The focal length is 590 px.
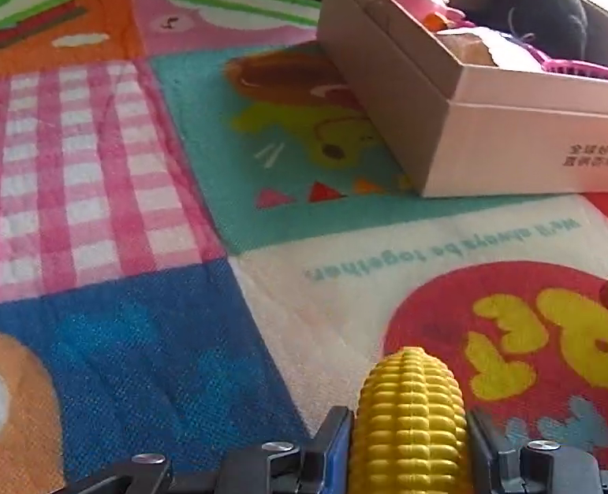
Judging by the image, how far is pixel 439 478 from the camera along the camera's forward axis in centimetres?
11.4

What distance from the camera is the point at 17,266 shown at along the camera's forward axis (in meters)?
0.209

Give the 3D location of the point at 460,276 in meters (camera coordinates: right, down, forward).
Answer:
(0.063, 0.012, 0.232)

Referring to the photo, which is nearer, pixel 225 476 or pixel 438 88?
pixel 225 476

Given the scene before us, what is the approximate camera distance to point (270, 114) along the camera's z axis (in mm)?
314

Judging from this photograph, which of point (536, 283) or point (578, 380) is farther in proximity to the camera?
point (536, 283)

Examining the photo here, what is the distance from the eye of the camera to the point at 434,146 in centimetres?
25.2

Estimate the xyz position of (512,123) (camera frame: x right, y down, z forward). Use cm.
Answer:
(9.2, -5.7, 25.0)

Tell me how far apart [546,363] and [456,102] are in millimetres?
114

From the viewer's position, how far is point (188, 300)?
207 millimetres

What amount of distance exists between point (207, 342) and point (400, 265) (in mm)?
85

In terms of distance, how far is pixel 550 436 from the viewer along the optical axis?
6.84 inches

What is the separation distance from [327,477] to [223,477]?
22mm

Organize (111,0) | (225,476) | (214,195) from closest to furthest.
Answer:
(225,476), (214,195), (111,0)

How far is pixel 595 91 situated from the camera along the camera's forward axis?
0.251m

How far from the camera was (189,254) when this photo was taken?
225 mm

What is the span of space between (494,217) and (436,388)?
15.1cm

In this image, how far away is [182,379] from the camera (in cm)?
18.2

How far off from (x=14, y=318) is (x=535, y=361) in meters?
0.188

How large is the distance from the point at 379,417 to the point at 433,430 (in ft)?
0.042

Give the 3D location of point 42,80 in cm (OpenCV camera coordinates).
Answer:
(-16.2, -10.0, 32.4)

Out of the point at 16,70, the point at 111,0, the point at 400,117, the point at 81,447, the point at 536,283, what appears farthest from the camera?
the point at 111,0

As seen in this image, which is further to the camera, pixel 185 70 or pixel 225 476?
pixel 185 70
